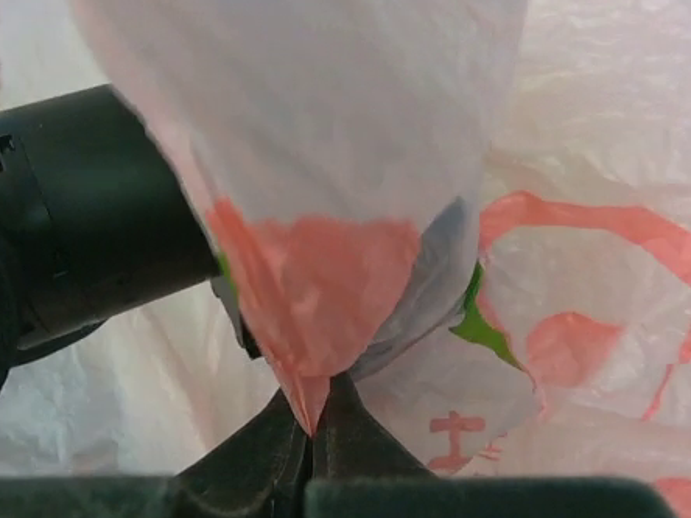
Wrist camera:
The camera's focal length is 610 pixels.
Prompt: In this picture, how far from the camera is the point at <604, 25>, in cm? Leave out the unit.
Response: 25.6

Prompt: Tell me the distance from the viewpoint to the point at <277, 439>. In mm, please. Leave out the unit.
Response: 95

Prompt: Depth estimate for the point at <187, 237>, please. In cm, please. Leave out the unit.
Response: 14.7

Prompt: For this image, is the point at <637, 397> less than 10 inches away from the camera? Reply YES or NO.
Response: YES

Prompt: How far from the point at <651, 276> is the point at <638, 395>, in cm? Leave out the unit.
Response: 4.5

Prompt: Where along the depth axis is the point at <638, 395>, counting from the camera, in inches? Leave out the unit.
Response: 8.5

